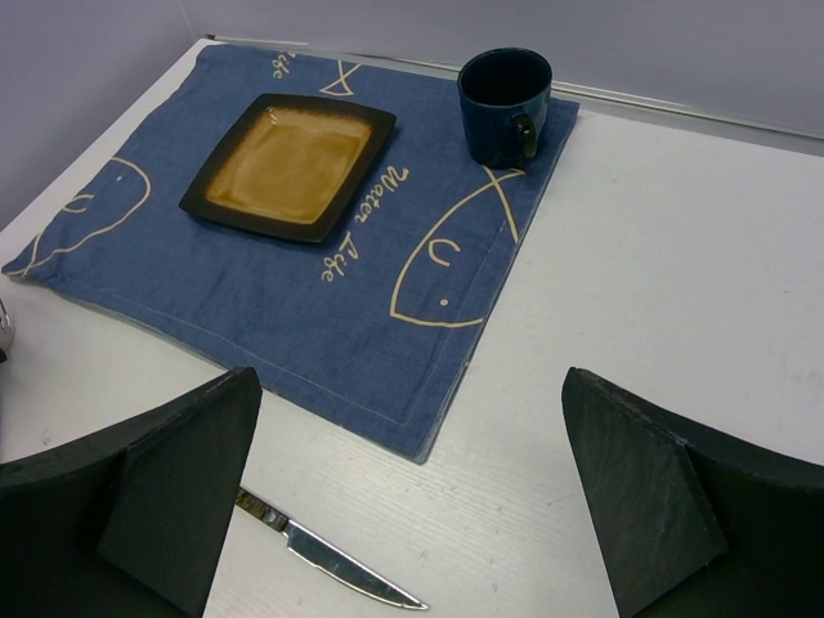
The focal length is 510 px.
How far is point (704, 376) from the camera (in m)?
0.386
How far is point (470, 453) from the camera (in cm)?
38.7
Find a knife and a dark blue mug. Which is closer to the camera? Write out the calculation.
Knife: at (322, 554), depth ≈ 36.6 cm
Dark blue mug: at (505, 84), depth ≈ 51.3 cm
Comparison: 36.6 < 51.3
Closer: knife
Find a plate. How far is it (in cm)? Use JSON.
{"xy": [281, 177], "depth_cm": 57.1}
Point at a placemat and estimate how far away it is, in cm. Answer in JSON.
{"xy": [358, 325], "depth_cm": 45.5}
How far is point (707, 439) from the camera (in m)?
0.088
